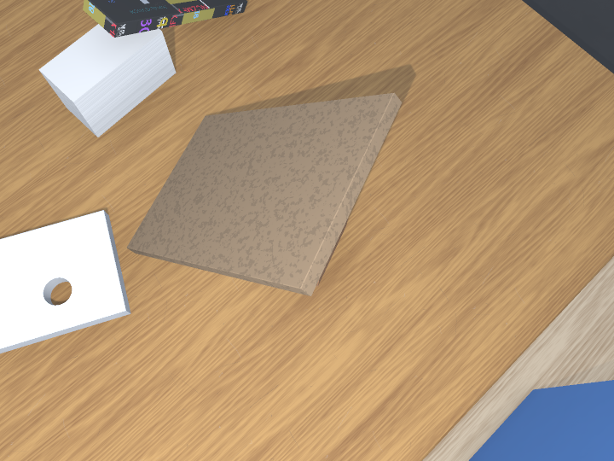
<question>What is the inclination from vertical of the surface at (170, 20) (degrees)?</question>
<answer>0°</answer>
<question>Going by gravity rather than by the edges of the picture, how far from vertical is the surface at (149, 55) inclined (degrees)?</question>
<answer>0°</answer>
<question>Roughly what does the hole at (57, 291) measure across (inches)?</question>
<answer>1 in</answer>
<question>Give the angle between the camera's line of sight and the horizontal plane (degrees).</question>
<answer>71°</answer>
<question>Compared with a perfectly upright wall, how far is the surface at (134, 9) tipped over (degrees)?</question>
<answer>57°</answer>
